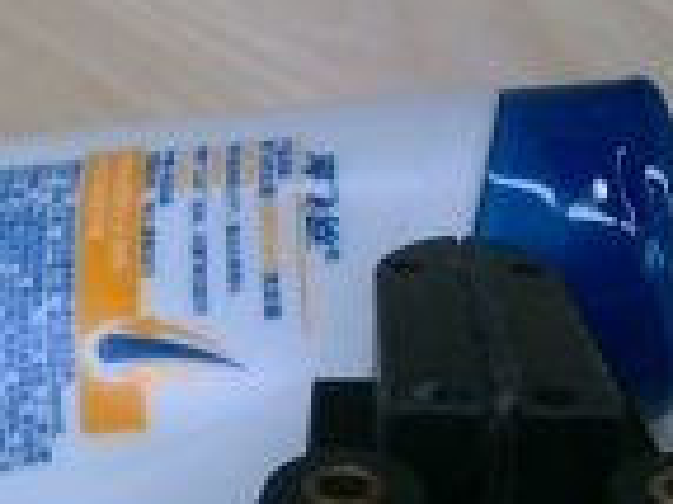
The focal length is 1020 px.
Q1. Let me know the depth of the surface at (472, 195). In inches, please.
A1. 4.5

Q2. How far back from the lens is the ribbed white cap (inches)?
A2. no ribbed white cap in this image

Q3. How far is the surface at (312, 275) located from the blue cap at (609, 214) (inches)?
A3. 1.2

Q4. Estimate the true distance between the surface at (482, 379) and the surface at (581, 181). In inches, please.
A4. 1.4

